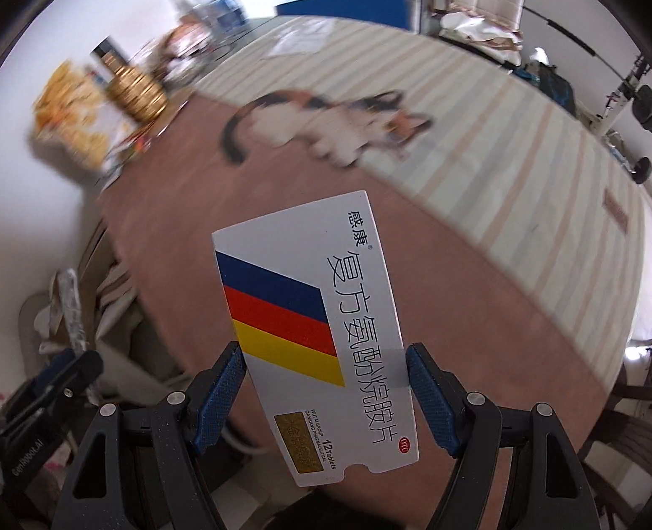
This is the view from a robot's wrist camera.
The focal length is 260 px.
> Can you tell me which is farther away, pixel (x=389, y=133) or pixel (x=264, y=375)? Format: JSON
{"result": "pixel (x=389, y=133)"}
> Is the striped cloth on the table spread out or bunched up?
The striped cloth is spread out flat over part of the table.
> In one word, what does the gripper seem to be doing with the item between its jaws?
Grasping
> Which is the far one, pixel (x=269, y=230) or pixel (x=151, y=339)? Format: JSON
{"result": "pixel (x=151, y=339)"}
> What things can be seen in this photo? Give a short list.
medicine box, cat figure, table, snack bag, gold bottle, gripper
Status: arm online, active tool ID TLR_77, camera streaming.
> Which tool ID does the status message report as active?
TLR_77
